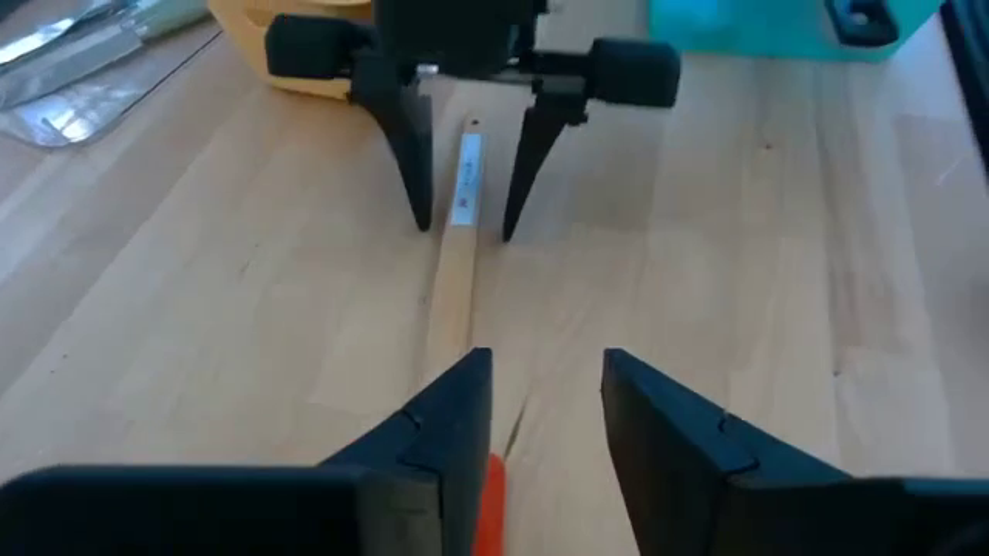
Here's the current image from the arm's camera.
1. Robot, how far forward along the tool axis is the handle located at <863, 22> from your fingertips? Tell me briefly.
Approx. 6.4 inches.
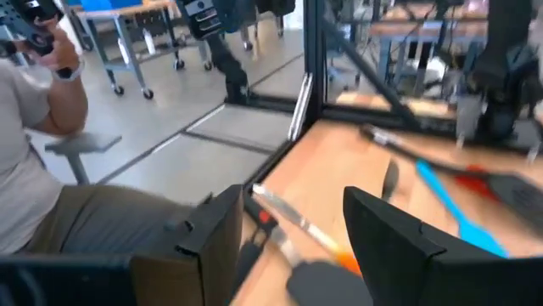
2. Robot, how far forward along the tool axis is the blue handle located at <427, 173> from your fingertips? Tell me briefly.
Approx. 12.5 inches.
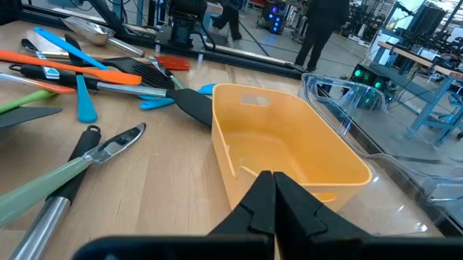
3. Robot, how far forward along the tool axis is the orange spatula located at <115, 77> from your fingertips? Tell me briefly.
Approx. 12.1 inches.
